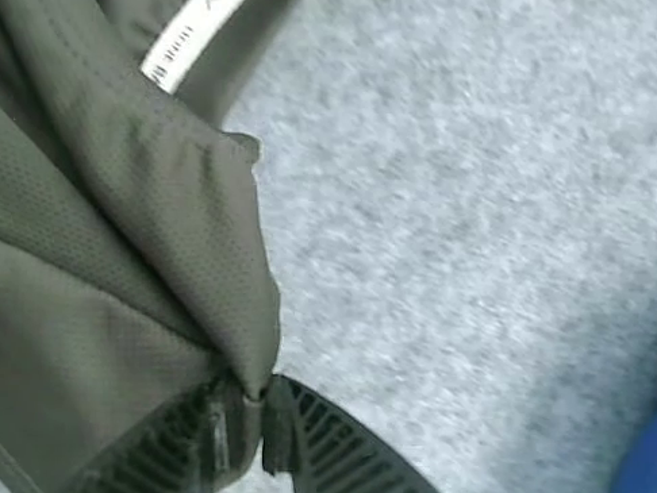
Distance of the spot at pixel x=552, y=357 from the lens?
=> around 20.1cm
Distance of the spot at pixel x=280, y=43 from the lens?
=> around 17.7cm
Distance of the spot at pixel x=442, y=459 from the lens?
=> around 19.4cm
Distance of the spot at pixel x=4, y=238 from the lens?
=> around 13.4cm
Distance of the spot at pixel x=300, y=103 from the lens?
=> around 18.0cm
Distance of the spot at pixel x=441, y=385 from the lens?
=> around 19.3cm
